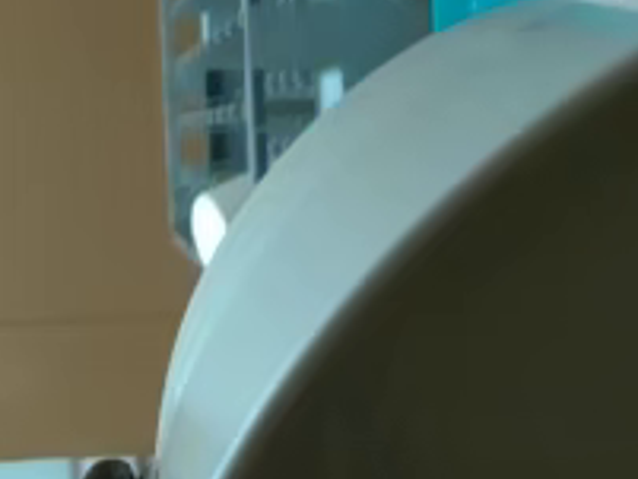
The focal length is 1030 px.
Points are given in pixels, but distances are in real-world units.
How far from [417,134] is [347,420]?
4.9 centimetres

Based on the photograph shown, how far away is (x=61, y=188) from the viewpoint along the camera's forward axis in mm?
1053

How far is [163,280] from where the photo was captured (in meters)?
1.087

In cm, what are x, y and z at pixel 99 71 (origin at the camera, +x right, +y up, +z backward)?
(-23.0, 17.7, -105.2)

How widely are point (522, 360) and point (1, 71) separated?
0.978 m

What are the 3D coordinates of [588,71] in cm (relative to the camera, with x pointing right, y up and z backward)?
(1.9, 1.2, -7.6)

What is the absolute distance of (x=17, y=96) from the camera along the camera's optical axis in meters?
1.034

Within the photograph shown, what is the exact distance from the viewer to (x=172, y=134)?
1.004 meters

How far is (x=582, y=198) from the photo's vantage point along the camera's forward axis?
5.02 inches

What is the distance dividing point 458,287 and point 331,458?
26mm

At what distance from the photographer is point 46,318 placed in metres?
1.061

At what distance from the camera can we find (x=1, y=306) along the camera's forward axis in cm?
104.9

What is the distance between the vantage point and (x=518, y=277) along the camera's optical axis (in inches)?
5.17

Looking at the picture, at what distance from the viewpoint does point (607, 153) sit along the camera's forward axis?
0.125 meters

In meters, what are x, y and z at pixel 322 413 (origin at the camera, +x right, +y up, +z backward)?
(0.000, -0.020, -0.126)
